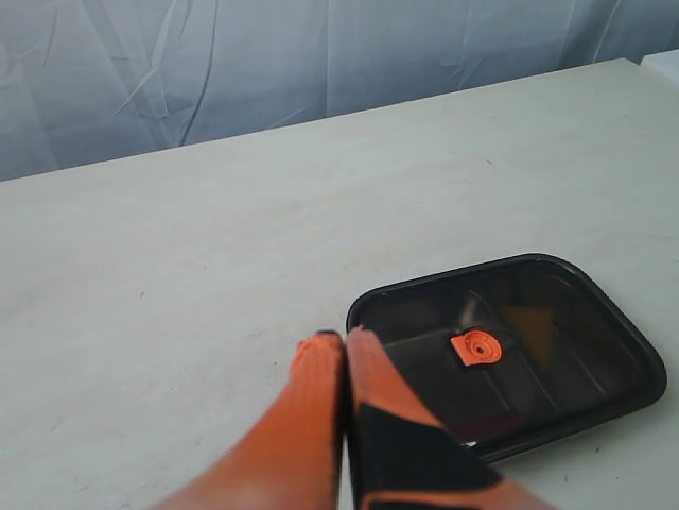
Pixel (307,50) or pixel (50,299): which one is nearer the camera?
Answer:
Pixel (50,299).
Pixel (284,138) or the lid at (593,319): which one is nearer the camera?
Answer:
The lid at (593,319).
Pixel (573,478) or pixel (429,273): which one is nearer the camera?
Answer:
Pixel (573,478).
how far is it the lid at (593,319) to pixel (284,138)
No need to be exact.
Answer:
44 centimetres.
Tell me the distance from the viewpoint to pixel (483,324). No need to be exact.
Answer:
45 centimetres.
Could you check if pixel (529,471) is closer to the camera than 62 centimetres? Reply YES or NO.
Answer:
YES.
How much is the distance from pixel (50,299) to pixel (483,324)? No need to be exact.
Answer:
39 centimetres.
